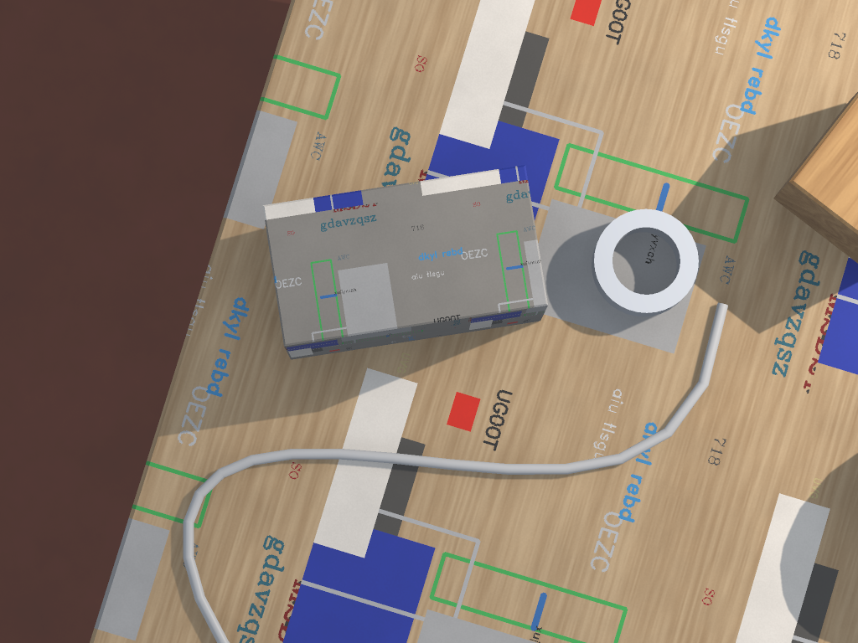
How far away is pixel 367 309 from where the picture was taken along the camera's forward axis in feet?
4.271

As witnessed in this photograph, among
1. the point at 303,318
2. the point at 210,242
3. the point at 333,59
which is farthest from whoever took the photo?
the point at 210,242

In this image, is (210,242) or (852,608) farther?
(210,242)

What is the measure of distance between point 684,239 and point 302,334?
0.635ft

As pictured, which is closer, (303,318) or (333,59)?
(303,318)

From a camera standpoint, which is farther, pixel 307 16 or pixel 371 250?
pixel 307 16

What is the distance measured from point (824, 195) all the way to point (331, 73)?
244mm

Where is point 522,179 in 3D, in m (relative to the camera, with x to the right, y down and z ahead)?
(0.042, -0.064, 1.308)

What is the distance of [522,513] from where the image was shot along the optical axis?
4.499 feet

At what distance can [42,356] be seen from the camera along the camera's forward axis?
2.305 m

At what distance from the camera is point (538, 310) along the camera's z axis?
4.330ft

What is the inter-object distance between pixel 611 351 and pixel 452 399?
79 millimetres

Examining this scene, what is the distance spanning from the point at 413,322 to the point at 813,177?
0.644 feet

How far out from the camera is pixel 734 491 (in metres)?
1.373

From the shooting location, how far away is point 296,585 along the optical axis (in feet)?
4.486

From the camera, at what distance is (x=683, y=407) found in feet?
4.500

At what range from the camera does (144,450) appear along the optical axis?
2299 mm

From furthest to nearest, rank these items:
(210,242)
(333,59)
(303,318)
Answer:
(210,242)
(333,59)
(303,318)

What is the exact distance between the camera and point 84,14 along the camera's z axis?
2331 millimetres

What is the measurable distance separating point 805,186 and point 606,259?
0.334 ft

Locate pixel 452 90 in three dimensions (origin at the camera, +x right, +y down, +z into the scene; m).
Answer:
(0.011, -0.111, 1.390)

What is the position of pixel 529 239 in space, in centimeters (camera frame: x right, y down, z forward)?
(4.5, -3.7, 130.5)

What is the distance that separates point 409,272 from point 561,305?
10.7 centimetres
